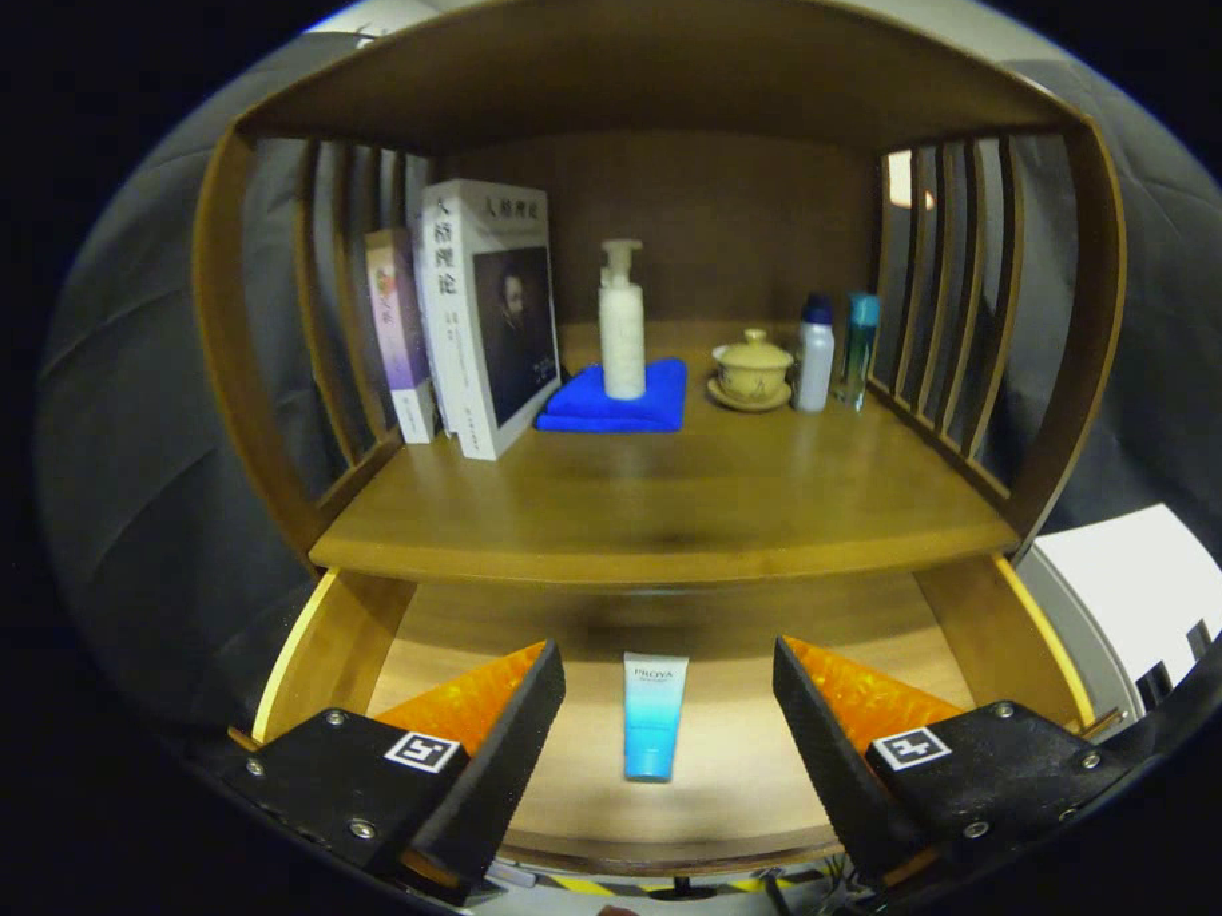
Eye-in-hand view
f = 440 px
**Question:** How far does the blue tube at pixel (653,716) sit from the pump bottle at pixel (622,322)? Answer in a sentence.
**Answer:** The pump bottle at pixel (622,322) and the blue tube at pixel (653,716) are 15.0 inches apart.

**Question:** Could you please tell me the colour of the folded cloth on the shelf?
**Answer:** The folded cloth is bright blue.

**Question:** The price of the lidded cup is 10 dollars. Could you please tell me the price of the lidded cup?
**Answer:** 10 dollars.

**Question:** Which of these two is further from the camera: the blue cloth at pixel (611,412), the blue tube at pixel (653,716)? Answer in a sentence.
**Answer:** Out of the blue cloth at pixel (611,412) and the blue tube at pixel (653,716), the one further from the camera is the blue cloth.

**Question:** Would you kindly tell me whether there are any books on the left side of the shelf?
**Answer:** Yes, there are books standing on the left side of the shelf.

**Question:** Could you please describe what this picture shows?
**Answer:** A two-fingered gripper reaches towards a wooden shelf unit holding books, bottles and a lidded cup, with an open drawer below containing a tube.

